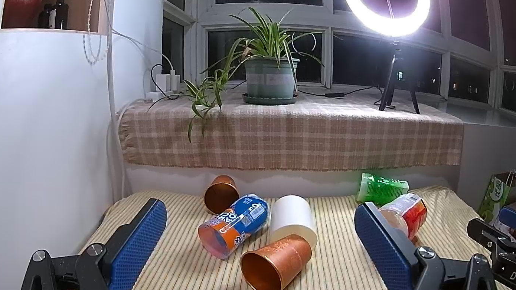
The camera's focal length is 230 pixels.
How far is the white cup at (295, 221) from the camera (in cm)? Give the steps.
True size ≈ 6.8 cm
Edge pixels: (270, 219), (315, 223)
Apparent size = √((315 − 270)² + (223 − 219)²) = 45 px
Depth = focal length × true size ÷ apparent size = 230 × 6.8 ÷ 45 = 34.8 cm
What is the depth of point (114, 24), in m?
0.42
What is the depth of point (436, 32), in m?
1.01
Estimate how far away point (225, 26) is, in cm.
107.8
